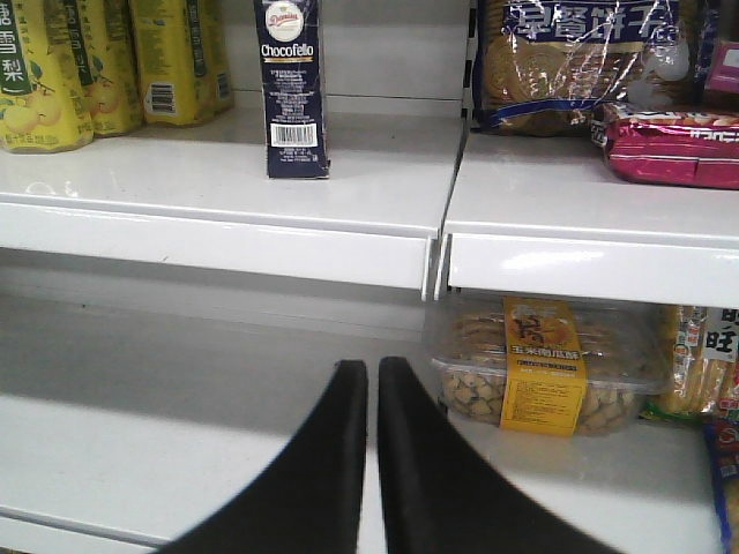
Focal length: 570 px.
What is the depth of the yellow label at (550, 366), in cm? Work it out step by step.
True size: about 7.4 cm
Endpoints: (507, 365), (586, 368)
Apparent size = sqrt((586 - 507)^2 + (368 - 365)^2) = 79 px
Distance from the camera = focal length * true size / apparent size = 570 * 7.4 / 79 = 53.4 cm
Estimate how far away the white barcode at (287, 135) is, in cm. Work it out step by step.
True size: about 3.0 cm
Endpoints: (271, 135), (315, 135)
Apparent size = 315 - 271 = 44 px
Distance from the camera = focal length * true size / apparent size = 570 * 3.0 / 44 = 38.9 cm
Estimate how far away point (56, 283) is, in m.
0.858
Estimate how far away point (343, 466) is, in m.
0.076
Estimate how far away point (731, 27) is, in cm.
51.2
